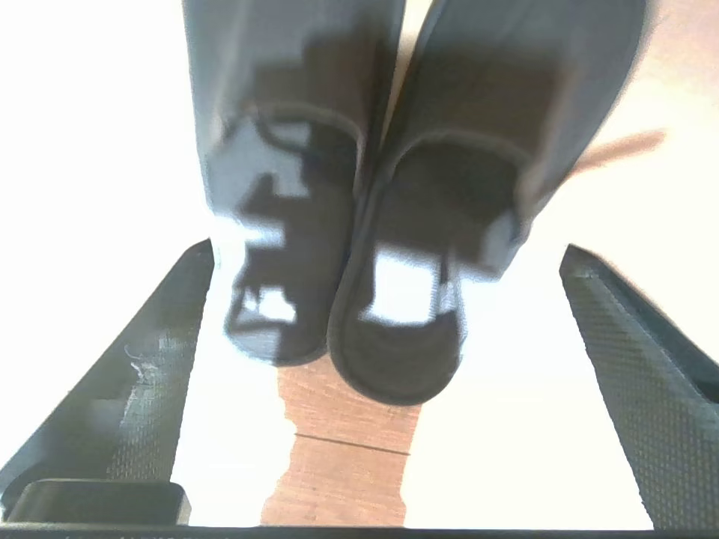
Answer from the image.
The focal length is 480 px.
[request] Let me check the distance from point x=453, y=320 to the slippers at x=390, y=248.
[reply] Just about 50 mm.
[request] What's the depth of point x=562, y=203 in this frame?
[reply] Roughly 270 mm from the viewpoint.
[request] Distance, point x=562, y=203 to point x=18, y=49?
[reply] About 292 mm.
